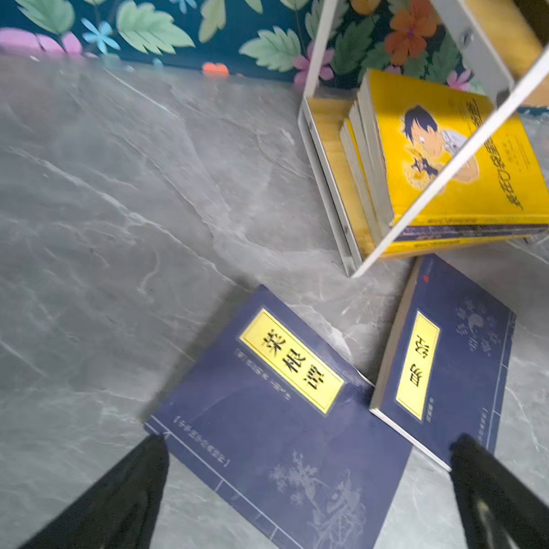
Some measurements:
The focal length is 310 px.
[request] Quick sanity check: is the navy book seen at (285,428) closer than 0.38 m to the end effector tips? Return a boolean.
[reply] true
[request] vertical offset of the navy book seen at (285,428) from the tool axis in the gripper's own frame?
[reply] down 0.116 m
